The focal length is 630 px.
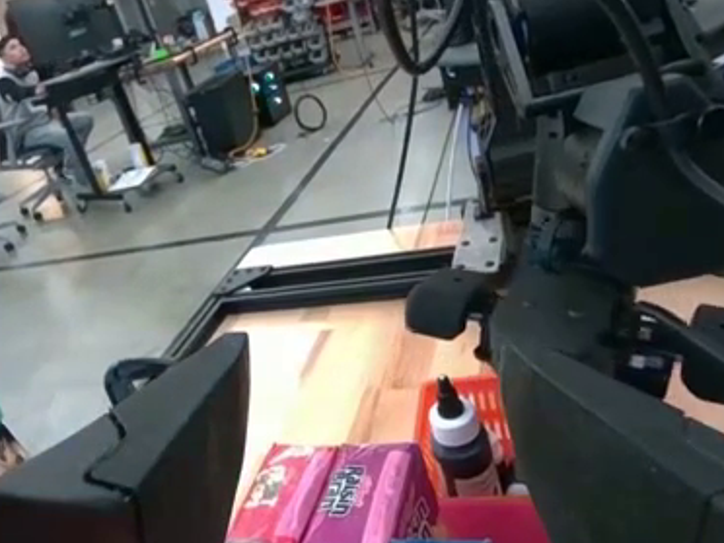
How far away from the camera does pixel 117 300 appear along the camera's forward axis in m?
2.924

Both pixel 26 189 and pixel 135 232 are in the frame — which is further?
pixel 26 189

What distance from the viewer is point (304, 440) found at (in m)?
0.533

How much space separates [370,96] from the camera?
492.1 centimetres

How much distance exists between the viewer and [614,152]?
0.768 ft

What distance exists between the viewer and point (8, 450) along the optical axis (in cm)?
34.4

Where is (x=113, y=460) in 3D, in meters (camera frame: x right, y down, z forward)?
(-0.025, 0.019, 0.063)

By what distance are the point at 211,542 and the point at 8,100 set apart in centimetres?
426.8

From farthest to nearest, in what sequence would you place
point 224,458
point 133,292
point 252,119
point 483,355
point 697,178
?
point 252,119, point 133,292, point 483,355, point 697,178, point 224,458

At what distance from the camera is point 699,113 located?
0.229 metres

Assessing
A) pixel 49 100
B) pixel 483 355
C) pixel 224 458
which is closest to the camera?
pixel 224 458

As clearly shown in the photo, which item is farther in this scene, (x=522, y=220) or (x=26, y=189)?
(x=26, y=189)

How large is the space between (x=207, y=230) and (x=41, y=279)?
0.999m

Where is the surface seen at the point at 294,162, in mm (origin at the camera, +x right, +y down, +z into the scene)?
(-447, -716, 4095)

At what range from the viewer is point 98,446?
0.215ft

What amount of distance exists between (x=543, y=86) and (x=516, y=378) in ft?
0.726

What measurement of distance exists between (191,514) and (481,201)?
571 millimetres

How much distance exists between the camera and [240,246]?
3.112 m

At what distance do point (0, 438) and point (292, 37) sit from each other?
16.939 feet

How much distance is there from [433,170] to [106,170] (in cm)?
252.8

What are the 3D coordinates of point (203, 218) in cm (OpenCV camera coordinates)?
(-92.8, -30.7, 360.9)

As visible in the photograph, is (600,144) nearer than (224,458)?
No

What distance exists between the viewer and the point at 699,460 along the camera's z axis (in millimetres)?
67
